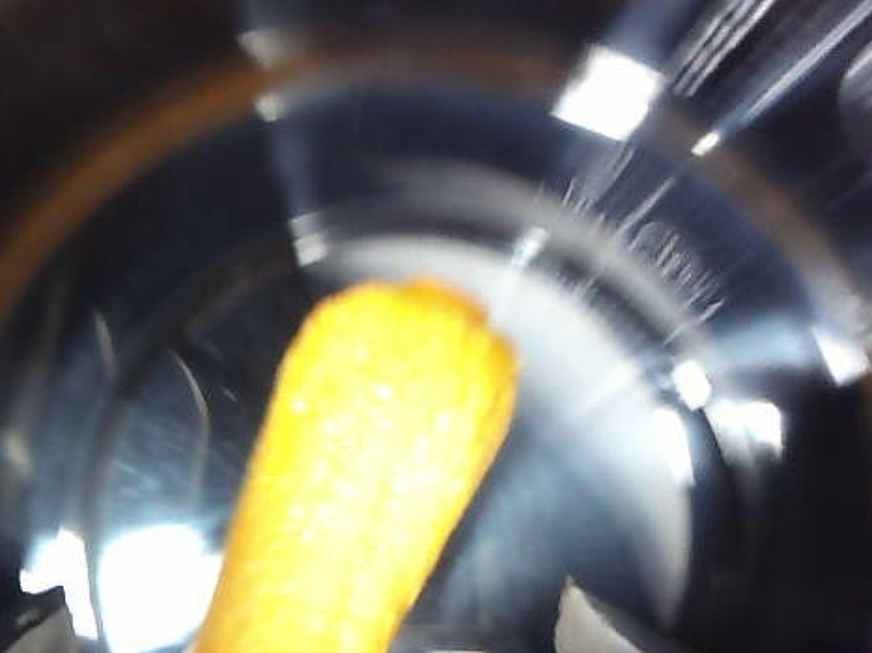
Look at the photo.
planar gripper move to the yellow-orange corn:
right by 1 centimeter, then up by 3 centimeters
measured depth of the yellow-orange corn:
13 centimeters
